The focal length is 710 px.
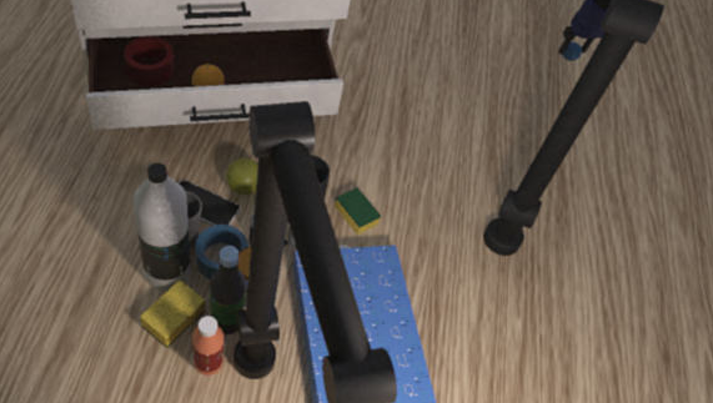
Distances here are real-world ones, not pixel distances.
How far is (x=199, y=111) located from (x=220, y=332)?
467 mm

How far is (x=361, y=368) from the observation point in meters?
0.707

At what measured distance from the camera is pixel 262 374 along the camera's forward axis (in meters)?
1.233

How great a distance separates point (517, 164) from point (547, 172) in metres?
0.355

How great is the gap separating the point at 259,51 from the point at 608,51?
0.773 meters

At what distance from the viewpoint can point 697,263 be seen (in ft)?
5.112

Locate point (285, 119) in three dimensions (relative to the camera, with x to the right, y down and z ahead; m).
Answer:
(-0.075, -0.086, 0.738)

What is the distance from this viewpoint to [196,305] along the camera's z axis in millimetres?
1265

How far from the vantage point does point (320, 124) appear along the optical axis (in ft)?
5.340

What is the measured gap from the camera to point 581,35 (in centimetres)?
156.3

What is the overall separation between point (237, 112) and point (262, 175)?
64.9 centimetres

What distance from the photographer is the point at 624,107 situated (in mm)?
1816

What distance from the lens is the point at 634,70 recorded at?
190.9cm

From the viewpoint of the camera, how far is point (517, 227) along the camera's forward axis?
4.701 ft

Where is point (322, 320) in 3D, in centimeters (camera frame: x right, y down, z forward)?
(-3.5, 12.0, 72.3)

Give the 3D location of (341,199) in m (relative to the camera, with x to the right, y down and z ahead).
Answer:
(-0.032, -0.005, 1.469)
